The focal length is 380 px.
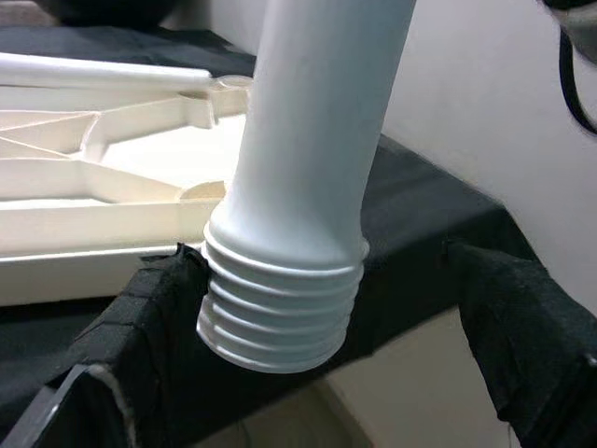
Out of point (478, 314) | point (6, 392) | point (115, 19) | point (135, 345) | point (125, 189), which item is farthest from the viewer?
point (115, 19)

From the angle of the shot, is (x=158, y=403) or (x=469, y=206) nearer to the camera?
(x=158, y=403)

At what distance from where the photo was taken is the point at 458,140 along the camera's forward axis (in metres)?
0.463

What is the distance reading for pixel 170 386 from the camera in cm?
7.7

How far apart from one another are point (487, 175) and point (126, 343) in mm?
463

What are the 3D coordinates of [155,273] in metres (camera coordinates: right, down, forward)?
(-0.031, 0.010, 0.079)

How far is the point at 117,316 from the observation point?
66 mm

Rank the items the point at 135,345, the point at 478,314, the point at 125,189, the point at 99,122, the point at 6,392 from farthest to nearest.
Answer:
the point at 99,122, the point at 125,189, the point at 6,392, the point at 478,314, the point at 135,345

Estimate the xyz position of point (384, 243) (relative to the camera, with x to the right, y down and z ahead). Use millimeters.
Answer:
(73, 17, 328)

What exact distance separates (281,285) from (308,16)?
59mm

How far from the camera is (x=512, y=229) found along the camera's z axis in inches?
16.63

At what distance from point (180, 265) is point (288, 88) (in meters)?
0.045

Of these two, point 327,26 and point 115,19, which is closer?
point 327,26

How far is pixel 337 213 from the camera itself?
0.095 meters

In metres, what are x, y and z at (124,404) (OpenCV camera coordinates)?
(-0.028, 0.029, 0.060)

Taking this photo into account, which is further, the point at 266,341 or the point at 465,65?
the point at 465,65

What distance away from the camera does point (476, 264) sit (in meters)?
0.088

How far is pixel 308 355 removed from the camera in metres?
0.104

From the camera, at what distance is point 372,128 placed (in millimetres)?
91

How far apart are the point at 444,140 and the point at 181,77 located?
334 millimetres

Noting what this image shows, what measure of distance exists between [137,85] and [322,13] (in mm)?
419

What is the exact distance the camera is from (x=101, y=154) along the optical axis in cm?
35.0

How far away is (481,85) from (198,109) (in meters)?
0.324
